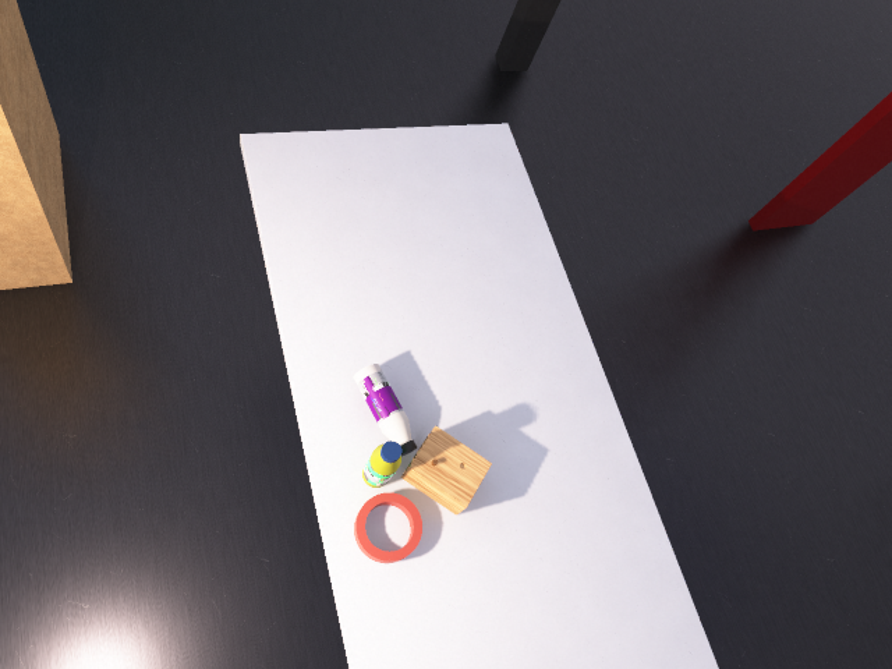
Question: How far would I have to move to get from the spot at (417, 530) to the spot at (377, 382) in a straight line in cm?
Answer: ~24 cm

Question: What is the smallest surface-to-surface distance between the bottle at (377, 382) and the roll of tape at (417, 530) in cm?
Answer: ~6 cm

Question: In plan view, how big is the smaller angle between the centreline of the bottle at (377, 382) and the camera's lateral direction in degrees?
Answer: ~60°

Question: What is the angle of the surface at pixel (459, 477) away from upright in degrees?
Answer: ~89°

